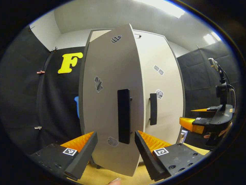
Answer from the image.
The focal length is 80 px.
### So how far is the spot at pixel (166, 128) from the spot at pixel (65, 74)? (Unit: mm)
Approx. 1064 mm.

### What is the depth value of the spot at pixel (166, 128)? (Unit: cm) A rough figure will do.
Approx. 30 cm.

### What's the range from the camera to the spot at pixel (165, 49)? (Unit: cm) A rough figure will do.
Approx. 40 cm.

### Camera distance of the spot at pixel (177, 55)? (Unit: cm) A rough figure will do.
Approx. 138 cm.

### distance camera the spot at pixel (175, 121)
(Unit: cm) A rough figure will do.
Approx. 32 cm.

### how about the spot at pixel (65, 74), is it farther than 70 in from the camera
No.

